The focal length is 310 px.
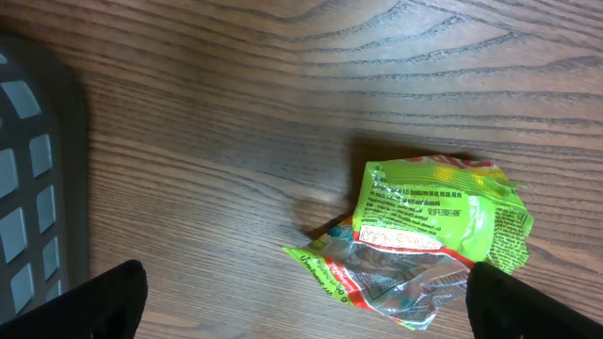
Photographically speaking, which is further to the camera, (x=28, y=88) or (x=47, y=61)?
(x=47, y=61)

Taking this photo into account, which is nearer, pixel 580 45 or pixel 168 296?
pixel 580 45

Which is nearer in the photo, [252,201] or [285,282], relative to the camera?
[252,201]

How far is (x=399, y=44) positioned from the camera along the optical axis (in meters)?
0.177

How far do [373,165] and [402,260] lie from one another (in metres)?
0.071

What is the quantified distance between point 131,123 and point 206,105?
0.184 feet

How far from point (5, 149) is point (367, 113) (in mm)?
189

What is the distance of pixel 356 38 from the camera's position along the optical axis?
0.177 metres

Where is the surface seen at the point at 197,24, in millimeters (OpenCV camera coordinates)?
(-62, -86, 180)

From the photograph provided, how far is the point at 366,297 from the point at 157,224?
16.7 cm

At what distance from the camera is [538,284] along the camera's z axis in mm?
239

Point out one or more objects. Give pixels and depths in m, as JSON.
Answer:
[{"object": "green packet", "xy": [433, 234], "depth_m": 0.168}]

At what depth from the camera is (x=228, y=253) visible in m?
0.248

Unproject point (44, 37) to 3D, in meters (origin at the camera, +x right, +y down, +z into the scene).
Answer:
(-0.161, -0.083, 0.189)

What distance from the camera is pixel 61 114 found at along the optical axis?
7.10 inches

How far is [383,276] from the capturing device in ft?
0.658

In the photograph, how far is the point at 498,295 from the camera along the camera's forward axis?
76mm

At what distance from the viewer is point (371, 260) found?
20.0 cm
